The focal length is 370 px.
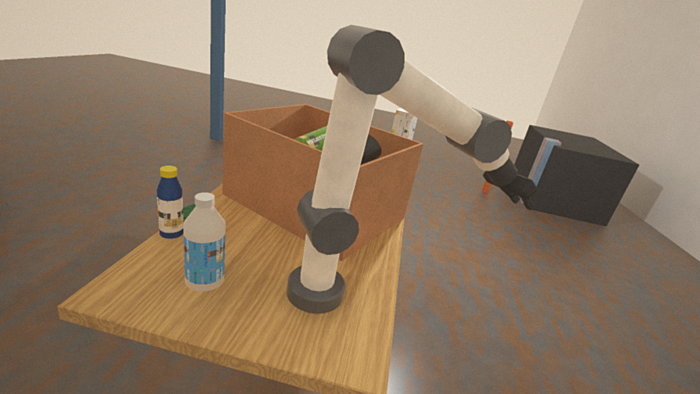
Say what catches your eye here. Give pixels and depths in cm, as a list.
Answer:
- bottle (204, 245): 60.8 cm

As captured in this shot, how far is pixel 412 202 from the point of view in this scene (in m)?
2.654

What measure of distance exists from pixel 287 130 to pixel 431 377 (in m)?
0.997

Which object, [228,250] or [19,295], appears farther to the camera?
[19,295]

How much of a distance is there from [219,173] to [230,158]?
1739 mm

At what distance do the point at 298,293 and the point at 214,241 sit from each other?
0.550ft

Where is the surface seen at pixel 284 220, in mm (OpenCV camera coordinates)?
(-154, 56, 869)

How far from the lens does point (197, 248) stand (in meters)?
0.608

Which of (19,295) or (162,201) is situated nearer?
(162,201)

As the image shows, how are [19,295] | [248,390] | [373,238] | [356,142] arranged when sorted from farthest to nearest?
[19,295], [248,390], [373,238], [356,142]

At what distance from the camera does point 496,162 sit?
69.0cm

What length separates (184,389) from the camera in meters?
1.128

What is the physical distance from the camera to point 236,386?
1.165m

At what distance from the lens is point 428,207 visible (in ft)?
8.625

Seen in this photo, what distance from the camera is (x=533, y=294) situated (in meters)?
1.888

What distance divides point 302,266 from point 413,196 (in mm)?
2189

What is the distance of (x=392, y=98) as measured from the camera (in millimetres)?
548

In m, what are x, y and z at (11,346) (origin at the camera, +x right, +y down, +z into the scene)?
(-1.068, 0.472, 1.159)
